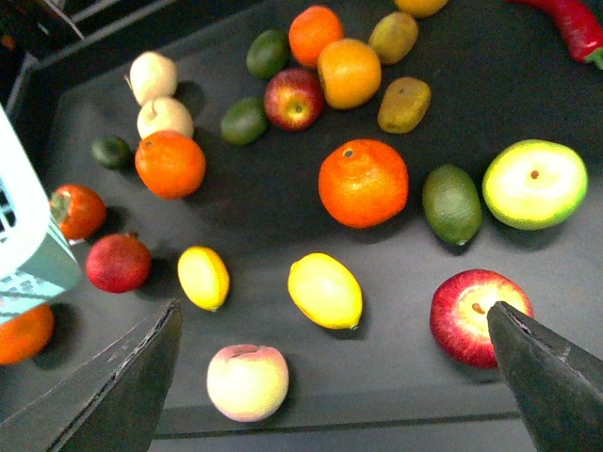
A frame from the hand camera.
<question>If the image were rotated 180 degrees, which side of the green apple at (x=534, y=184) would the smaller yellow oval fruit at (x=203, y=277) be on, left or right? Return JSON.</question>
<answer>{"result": "right"}</answer>
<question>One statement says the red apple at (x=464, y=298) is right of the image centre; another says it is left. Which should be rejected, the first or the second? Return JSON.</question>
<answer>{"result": "the second"}</answer>
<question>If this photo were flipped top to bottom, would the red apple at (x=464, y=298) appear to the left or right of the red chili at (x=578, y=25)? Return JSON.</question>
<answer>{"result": "left"}</answer>
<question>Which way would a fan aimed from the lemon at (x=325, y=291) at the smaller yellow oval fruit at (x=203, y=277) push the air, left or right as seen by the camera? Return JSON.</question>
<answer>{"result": "left"}</answer>
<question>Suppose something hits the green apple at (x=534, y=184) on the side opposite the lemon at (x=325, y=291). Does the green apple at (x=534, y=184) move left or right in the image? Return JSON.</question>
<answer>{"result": "left"}</answer>
